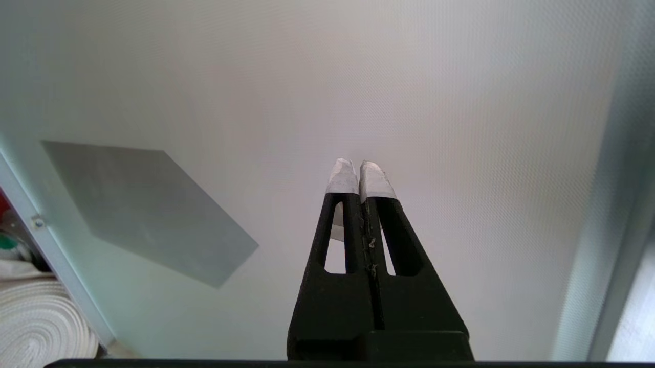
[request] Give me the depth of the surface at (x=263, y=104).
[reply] 0.252 metres.
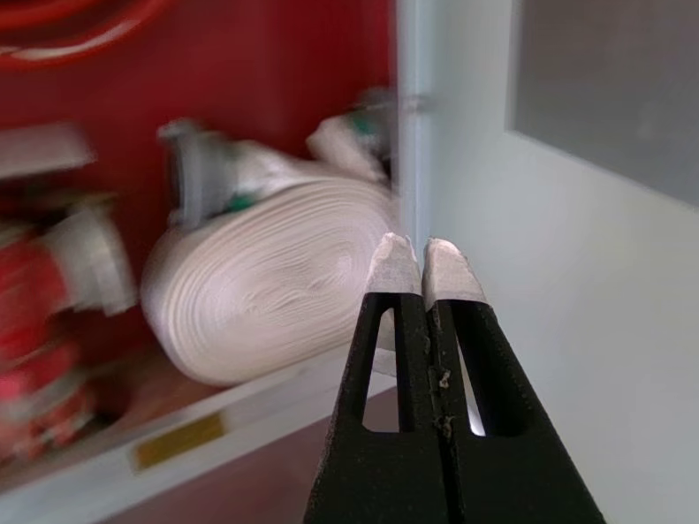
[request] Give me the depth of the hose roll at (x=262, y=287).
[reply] 0.595 metres.
